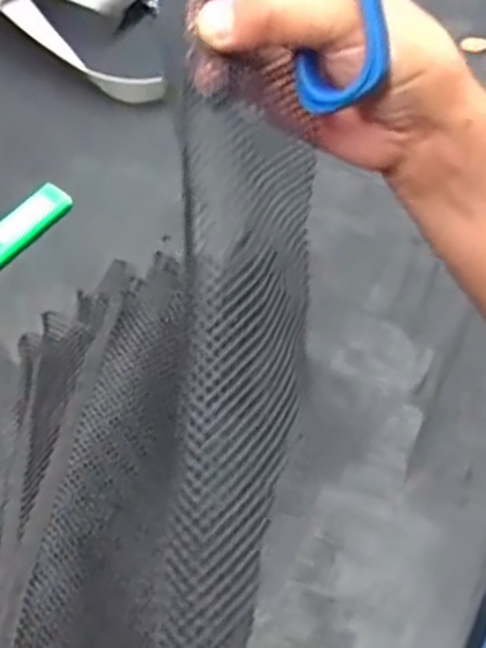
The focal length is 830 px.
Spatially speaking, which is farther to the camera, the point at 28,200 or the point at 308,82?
the point at 28,200

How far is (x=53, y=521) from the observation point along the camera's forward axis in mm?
398

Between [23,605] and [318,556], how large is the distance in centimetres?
14.9

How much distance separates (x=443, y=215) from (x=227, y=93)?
0.10 metres

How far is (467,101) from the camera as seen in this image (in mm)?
298

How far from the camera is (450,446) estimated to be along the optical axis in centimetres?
46.7

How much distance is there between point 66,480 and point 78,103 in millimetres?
303

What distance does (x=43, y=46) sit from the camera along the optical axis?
23.96 inches

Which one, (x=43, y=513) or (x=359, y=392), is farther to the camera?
(x=359, y=392)

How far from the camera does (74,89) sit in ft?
1.98

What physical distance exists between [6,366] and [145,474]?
0.12 metres

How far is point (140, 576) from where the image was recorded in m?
0.41

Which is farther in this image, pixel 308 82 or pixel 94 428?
pixel 94 428

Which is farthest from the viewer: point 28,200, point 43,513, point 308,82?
point 28,200

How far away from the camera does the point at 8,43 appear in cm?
61.8

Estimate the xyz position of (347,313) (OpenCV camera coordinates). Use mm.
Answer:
(64, -7, 513)

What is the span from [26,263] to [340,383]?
0.22m

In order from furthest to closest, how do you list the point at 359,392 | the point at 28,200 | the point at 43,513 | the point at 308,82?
the point at 28,200, the point at 359,392, the point at 43,513, the point at 308,82

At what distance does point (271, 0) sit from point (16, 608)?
0.27 metres

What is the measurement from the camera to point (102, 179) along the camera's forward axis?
576mm

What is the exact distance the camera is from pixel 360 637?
0.41m

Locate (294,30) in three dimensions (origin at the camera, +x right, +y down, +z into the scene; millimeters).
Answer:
(18, -101, 279)

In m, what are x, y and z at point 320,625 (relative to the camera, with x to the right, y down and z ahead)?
(0.038, 0.147, 0.417)
